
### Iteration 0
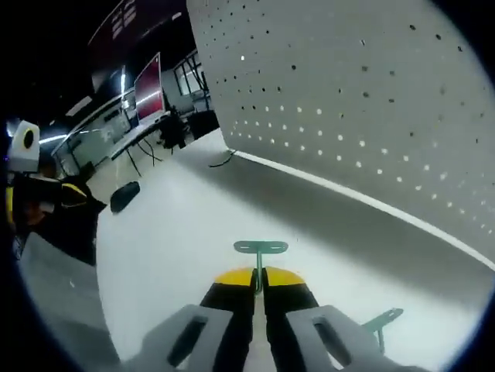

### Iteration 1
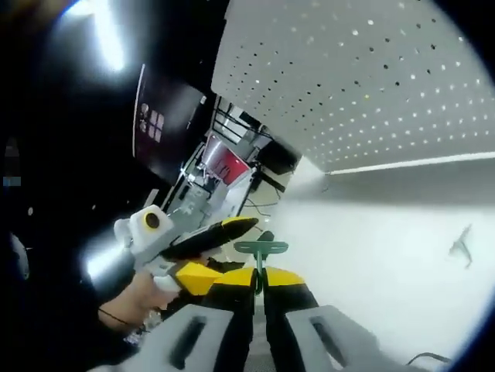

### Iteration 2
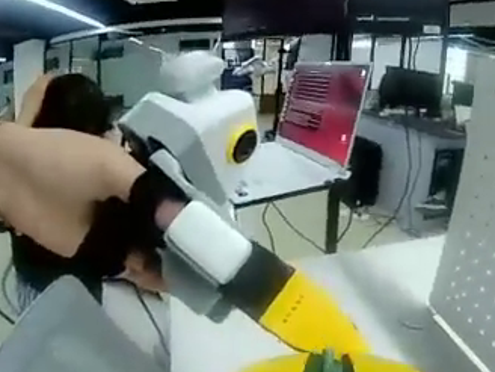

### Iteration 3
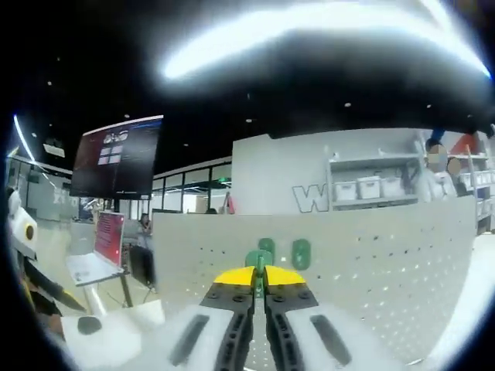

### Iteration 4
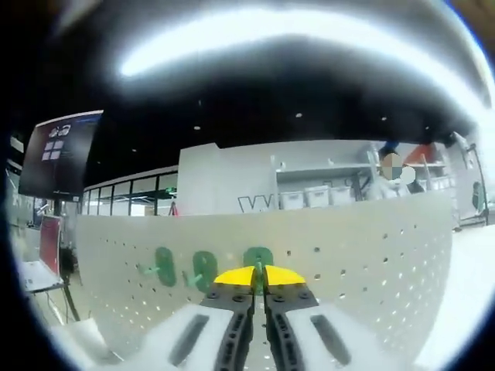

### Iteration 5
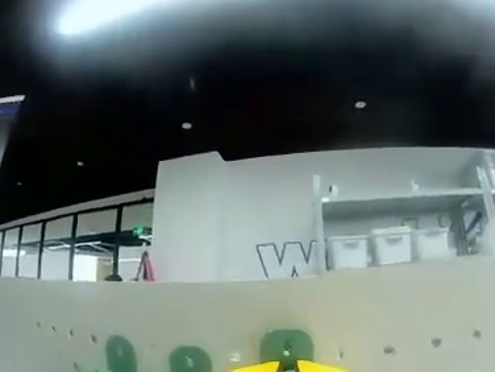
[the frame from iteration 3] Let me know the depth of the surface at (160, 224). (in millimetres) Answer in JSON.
{"estimate_mm": 342}

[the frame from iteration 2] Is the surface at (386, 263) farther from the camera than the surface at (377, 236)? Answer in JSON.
{"estimate": false}

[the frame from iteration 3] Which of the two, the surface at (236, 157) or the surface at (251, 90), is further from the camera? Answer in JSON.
{"estimate": "surface at (236, 157)"}

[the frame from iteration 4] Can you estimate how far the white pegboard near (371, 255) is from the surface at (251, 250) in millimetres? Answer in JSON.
{"estimate_mm": 119}

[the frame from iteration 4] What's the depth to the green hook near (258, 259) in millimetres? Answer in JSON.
{"estimate_mm": 134}

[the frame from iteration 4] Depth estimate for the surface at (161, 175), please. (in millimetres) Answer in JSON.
{"estimate_mm": 3475}

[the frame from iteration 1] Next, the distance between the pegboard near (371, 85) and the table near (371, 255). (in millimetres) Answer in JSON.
{"estimate_mm": 243}

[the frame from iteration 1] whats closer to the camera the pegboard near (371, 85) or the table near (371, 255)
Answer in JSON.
{"estimate": "pegboard"}

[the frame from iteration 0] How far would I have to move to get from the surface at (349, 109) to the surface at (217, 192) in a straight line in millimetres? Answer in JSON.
{"estimate_mm": 214}

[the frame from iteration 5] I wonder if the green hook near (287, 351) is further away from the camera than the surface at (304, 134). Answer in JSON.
{"estimate": false}

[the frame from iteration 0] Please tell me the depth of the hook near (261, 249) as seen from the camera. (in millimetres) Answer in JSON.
{"estimate_mm": 131}

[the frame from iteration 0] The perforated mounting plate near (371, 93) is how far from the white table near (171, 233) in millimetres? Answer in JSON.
{"estimate_mm": 289}

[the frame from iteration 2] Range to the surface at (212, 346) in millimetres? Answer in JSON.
{"estimate_mm": 385}

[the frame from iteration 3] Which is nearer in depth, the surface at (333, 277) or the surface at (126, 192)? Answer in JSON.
{"estimate": "surface at (333, 277)"}

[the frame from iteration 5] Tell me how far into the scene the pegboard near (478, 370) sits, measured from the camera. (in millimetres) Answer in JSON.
{"estimate_mm": 83}

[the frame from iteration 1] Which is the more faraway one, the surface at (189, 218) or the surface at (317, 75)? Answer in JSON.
{"estimate": "surface at (189, 218)"}

